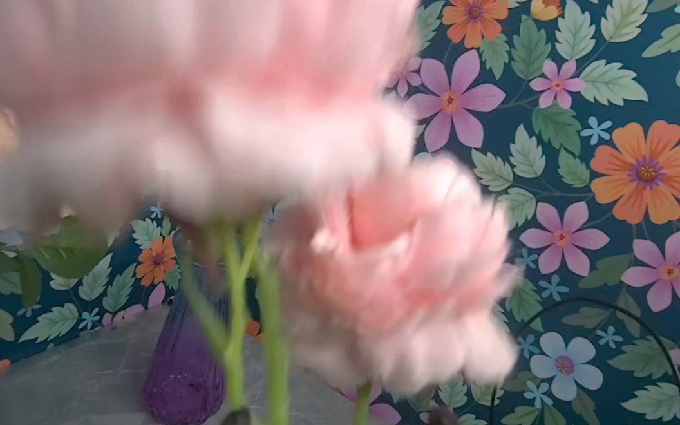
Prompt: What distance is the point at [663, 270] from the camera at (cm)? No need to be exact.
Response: 54cm

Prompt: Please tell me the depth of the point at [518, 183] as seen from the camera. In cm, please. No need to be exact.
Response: 60cm

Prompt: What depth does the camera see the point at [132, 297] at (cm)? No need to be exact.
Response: 75cm

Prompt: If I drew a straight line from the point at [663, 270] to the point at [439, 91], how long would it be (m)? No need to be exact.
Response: 0.36m

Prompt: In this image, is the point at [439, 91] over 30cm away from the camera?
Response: yes

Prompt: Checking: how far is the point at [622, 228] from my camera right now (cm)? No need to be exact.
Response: 55cm

